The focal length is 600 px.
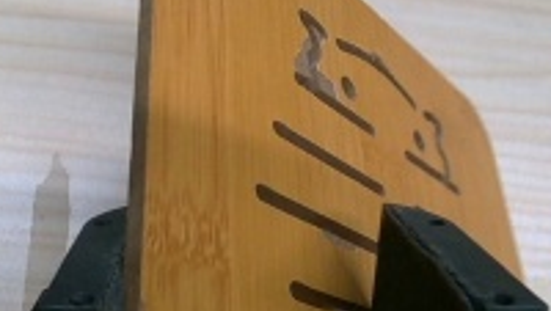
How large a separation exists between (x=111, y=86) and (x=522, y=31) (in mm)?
160

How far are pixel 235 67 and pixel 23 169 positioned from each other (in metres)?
0.09

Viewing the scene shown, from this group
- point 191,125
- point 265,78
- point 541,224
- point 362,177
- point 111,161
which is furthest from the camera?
point 541,224

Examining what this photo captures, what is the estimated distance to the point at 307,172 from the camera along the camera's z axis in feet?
0.37

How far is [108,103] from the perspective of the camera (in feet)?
0.60

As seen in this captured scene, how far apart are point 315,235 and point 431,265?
2.3 centimetres

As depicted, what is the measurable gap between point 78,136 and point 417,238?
114 millimetres

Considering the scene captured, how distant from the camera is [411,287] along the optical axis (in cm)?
9.2

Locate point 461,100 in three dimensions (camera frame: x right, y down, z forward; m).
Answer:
(0.062, -0.018, 0.212)

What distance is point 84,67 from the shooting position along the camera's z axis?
0.19 metres

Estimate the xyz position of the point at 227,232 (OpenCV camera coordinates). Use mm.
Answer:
(-7, 11, 87)

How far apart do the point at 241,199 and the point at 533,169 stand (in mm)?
150

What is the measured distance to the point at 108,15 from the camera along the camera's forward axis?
0.20 m

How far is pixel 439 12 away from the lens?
0.792 ft

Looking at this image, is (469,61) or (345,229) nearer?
(345,229)

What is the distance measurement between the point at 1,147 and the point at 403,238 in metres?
0.12

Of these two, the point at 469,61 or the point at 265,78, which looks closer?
the point at 265,78

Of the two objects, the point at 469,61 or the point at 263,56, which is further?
the point at 469,61

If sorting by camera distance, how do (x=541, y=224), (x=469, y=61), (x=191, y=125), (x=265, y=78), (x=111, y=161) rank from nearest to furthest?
(x=191, y=125)
(x=265, y=78)
(x=111, y=161)
(x=541, y=224)
(x=469, y=61)

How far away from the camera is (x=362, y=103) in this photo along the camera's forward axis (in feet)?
0.51

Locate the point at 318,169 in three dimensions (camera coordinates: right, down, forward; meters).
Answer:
(0.008, 0.003, 0.118)

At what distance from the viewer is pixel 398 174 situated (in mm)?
156

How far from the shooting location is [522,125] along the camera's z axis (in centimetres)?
22.1
